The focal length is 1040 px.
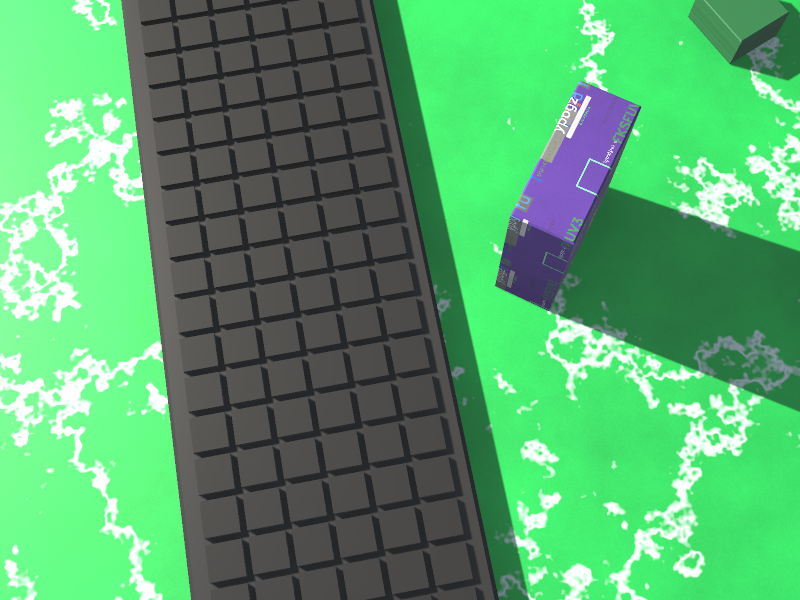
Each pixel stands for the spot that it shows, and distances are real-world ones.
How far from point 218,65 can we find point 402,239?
0.14 metres

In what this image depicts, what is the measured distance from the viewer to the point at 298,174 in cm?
50.7

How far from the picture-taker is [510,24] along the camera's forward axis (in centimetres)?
55.3

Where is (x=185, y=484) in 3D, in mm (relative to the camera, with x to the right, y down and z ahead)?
(-95, 82, 461)

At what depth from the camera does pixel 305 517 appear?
0.45 meters

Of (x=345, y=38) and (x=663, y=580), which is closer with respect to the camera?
(x=663, y=580)

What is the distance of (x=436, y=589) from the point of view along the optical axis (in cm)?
44.5

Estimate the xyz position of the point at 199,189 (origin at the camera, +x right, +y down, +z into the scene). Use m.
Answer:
(-0.098, -0.054, 0.508)

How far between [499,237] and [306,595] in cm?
19.3

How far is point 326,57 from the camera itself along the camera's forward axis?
20.89 inches

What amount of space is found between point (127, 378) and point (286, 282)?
0.290 ft

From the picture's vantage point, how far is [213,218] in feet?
1.65

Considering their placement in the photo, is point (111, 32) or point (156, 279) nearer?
point (156, 279)

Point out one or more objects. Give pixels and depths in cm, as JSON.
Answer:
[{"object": "keyboard", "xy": [297, 310], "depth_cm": 48.7}]

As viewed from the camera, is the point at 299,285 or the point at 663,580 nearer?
the point at 663,580

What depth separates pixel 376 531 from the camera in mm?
454

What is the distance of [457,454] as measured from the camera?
18.27 inches

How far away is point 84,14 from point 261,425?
25.3cm
